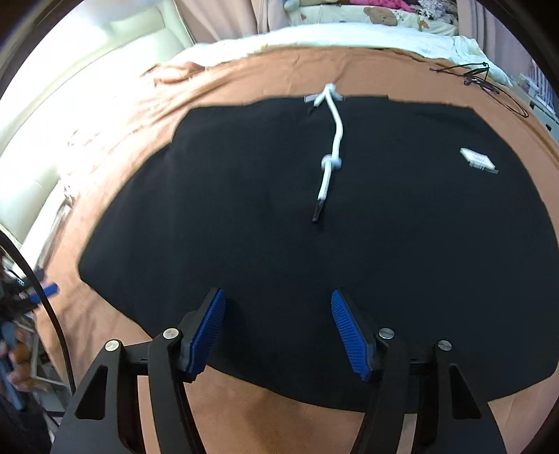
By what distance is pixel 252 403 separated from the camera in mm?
109

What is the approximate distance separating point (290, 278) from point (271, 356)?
4.9 centimetres

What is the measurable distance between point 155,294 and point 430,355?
17.8 cm

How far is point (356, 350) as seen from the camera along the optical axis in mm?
75

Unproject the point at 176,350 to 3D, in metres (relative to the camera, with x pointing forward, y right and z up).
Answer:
(0.066, -0.038, -0.042)

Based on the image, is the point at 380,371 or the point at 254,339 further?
the point at 254,339

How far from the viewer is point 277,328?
0.124m

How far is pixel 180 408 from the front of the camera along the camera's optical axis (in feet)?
0.128

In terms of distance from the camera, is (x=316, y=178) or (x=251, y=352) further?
(x=316, y=178)

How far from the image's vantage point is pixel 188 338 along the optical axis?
7.1 cm

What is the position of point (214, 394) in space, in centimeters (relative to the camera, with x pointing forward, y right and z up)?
(11.5, -4.5, -10.6)

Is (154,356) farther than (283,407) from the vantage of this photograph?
No

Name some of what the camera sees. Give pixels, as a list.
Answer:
- drawstring (334, 156)
- white label (478, 161)
- garment (314, 217)

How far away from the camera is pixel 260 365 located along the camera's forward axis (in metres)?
0.118

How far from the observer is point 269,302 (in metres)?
0.131

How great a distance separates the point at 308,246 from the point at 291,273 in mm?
20

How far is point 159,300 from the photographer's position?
14.7 cm
